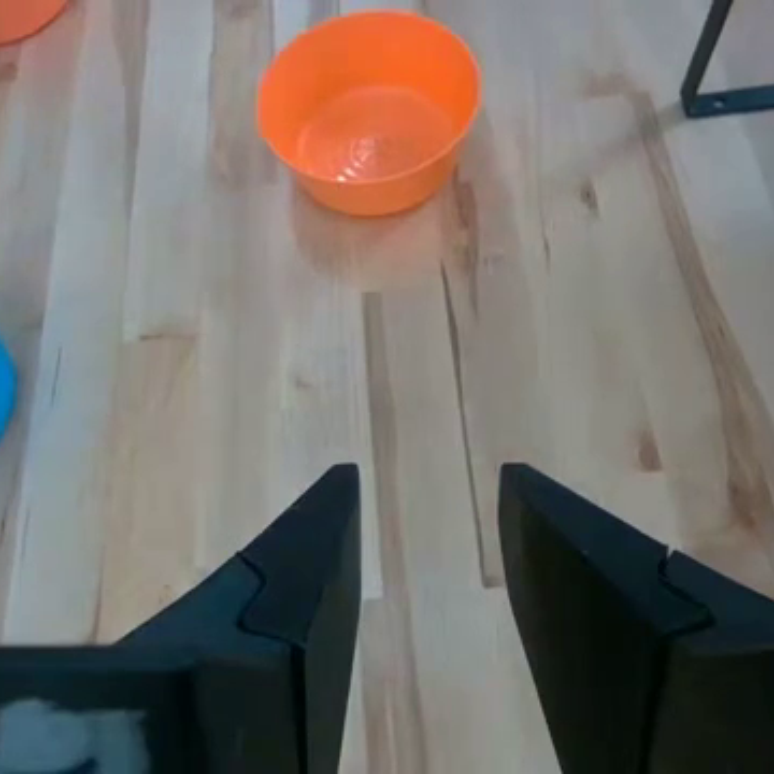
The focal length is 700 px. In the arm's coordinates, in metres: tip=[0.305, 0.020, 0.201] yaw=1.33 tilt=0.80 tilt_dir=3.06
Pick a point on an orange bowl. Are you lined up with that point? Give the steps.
Orange bowl: pixel (370, 87)
Going straight down, the gripper lands at: (484, 631)
Gap right in the image ≈ -0.050 m
Gap up in the image ≈ 0.303 m
Image right, in the arm's axes = (cos(yaw), sin(yaw)) = (cos(1.33), sin(1.33)) = (0.238, 0.971)
Image up, in the arm's axes = (-sin(yaw), cos(yaw)) = (-0.971, 0.238)
Move = gap right * image right + gap up * image up = -0.050 * (0.238, 0.971) + 0.303 * (-0.971, 0.238) = (-0.306, 0.024) m
Target = tip + move = (0.305, 0.020) + (-0.306, 0.024) = (-0.001, 0.044) m
Distance to move = sqrt((-0.306)^2 + 0.024^2) = 0.307 m
Lined up (within 0.02 m)? 0.307 >= 0.02, so no
